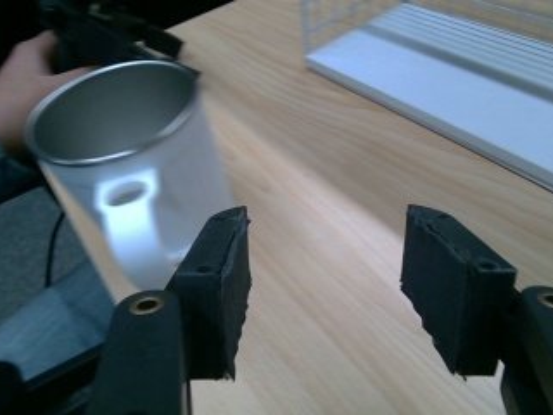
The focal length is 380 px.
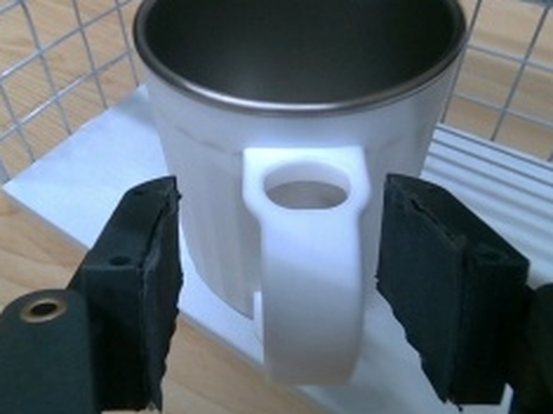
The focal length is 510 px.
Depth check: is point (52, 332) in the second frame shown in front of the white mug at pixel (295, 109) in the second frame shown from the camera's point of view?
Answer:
yes
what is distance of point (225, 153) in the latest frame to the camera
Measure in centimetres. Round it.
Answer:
12 cm
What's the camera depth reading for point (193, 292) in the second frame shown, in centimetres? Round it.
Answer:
20 cm
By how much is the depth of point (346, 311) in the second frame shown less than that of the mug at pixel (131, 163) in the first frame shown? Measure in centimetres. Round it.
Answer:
7 cm
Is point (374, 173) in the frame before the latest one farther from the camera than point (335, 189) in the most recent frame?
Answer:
yes
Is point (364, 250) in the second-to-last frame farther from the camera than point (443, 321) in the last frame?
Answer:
yes
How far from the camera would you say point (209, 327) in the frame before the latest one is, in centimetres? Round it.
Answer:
7 cm
